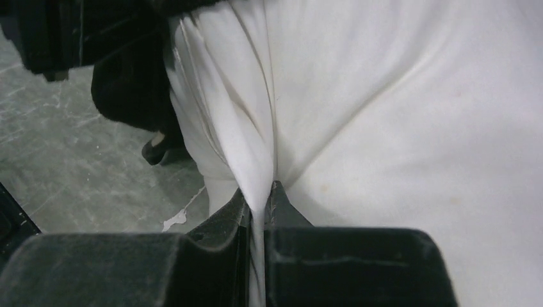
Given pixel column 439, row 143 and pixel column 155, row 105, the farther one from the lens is pixel column 155, row 105.
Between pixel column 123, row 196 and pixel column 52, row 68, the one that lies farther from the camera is pixel column 123, row 196.
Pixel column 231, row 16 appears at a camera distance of 157 millimetres.
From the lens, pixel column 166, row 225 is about 339 millimetres away.
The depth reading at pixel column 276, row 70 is 169 millimetres.
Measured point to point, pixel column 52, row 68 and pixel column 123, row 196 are 243 millimetres apart.
